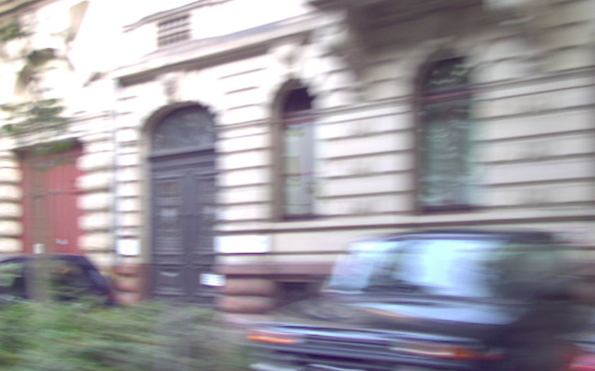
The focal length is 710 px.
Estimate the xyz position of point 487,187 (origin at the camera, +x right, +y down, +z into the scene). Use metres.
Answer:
(2.56, 0.04, 9.83)

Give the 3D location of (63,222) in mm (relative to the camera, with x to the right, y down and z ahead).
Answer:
(-5094, 771, 15234)

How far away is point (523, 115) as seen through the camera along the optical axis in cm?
955

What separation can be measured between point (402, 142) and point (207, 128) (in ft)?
20.7

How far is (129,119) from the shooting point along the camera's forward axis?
1379cm

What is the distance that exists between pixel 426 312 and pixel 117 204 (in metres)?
10.0

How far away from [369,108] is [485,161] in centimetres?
195

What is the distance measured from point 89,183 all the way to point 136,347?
8776 millimetres

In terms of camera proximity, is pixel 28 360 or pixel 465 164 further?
pixel 465 164

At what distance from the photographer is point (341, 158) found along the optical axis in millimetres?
11037

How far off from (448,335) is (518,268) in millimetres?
1885

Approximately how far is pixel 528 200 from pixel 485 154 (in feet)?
2.73

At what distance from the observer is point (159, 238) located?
44.6 feet

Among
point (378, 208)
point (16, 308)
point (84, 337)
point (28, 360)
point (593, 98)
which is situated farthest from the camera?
point (378, 208)

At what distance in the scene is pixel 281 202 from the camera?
12020mm

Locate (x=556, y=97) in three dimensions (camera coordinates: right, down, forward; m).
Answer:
(3.24, -1.05, 9.27)

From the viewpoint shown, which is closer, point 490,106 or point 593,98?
point 593,98

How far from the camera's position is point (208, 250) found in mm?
12916

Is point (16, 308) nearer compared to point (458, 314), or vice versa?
point (458, 314)

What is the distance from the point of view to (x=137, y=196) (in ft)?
44.8

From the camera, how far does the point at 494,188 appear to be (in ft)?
31.7

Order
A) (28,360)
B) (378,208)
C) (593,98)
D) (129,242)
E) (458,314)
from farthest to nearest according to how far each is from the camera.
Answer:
(129,242)
(378,208)
(593,98)
(28,360)
(458,314)

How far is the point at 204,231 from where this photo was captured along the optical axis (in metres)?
13.0
